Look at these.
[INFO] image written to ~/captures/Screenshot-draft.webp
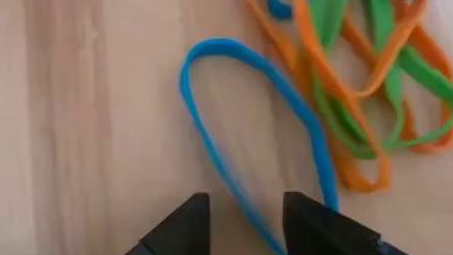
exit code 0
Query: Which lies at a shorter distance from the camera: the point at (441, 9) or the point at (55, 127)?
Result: The point at (55, 127), by the look of it.
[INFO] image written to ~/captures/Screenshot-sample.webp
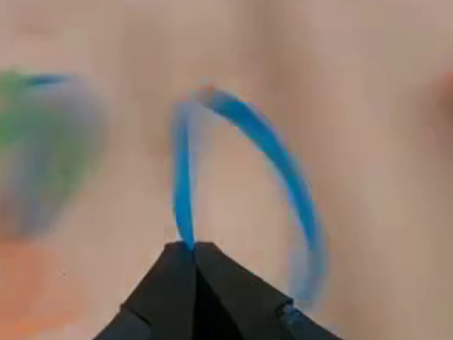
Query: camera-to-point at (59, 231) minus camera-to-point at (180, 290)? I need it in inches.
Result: 5.1 inches behind.
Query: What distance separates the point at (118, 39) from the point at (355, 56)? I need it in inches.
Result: Close to 4.2 inches.
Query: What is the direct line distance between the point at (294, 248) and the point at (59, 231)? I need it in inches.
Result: Looks like 3.9 inches.
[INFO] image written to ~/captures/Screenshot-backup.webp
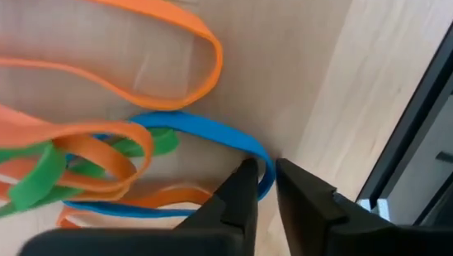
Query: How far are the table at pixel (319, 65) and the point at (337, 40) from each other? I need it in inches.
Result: I get 0.4 inches.
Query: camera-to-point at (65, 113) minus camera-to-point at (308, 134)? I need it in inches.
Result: Close to -0.8 inches.
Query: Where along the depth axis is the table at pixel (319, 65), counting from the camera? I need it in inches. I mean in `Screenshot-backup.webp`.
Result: 3.2 inches, roughly.
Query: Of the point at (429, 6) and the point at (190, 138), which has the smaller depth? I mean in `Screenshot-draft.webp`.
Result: The point at (190, 138) is nearer the lens.
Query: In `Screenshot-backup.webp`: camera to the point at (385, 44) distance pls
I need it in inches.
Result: About 3.2 inches from the camera.
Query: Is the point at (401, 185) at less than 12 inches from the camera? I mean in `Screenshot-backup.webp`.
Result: Yes
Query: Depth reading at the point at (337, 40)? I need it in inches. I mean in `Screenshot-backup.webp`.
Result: 3.1 inches or so.
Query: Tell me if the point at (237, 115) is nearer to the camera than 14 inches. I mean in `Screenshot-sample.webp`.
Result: Yes
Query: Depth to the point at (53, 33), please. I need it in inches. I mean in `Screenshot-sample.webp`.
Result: Looks like 9.6 inches.
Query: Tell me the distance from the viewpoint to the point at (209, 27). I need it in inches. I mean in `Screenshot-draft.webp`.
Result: Close to 4.9 inches.
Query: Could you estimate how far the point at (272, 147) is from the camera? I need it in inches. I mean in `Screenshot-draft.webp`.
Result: Roughly 4.7 inches from the viewpoint.
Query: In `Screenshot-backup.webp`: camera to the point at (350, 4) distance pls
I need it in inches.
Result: Depth: 2.9 inches.
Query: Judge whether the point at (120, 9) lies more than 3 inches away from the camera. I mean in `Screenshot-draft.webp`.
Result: Yes
